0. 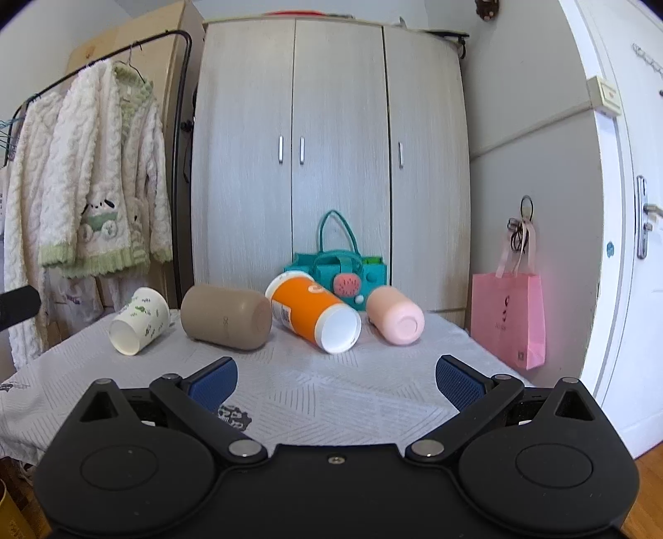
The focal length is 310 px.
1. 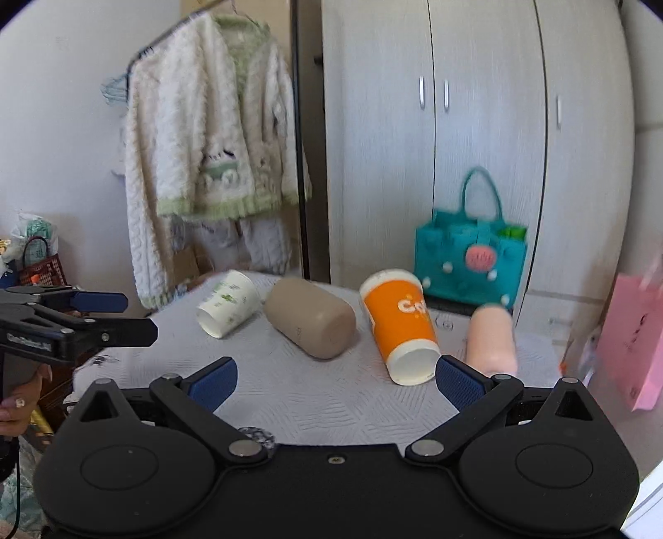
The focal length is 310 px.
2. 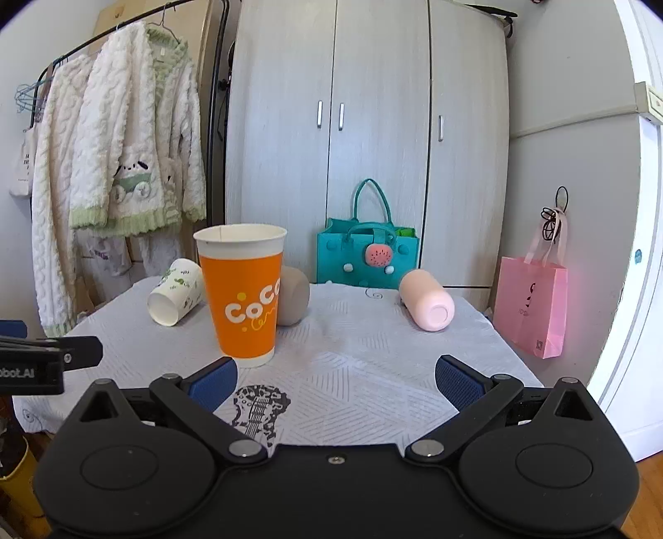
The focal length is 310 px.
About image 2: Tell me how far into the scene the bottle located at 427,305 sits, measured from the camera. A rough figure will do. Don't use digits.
thirty-eight centimetres
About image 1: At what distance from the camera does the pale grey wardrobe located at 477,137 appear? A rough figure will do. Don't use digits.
seventy-five centimetres
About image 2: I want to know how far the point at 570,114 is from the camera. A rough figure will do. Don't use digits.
sixty-one centimetres
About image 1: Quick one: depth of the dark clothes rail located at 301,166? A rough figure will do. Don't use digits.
seventy-five centimetres
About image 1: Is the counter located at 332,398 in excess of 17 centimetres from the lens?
yes
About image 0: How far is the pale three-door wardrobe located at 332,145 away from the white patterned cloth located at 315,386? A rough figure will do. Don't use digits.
ninety-one centimetres
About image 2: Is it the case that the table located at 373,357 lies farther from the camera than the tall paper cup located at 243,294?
yes
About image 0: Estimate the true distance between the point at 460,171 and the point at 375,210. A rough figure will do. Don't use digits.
forty centimetres
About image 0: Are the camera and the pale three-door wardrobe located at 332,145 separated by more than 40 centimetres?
yes
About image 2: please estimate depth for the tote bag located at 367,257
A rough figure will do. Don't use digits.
eighty-five centimetres
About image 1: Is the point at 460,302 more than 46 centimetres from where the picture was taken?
yes
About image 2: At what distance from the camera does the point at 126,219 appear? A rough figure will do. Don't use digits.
sixty-five centimetres
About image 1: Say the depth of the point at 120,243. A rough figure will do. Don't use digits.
one hundred twenty-five centimetres
